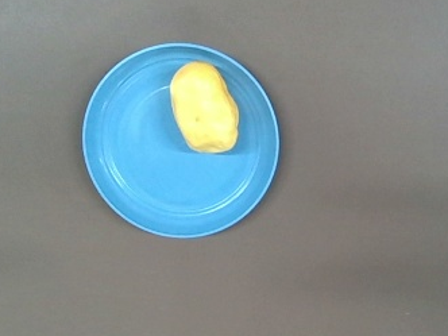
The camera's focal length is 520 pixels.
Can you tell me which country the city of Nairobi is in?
Nairobi is in Kenya.
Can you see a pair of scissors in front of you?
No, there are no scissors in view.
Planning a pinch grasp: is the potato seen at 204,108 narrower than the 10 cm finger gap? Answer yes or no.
Yes
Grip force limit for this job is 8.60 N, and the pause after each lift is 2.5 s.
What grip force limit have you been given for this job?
8.60 N
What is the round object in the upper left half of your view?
It is a blue plate.
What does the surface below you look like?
It is a plain, smooth, grey-brown surface.
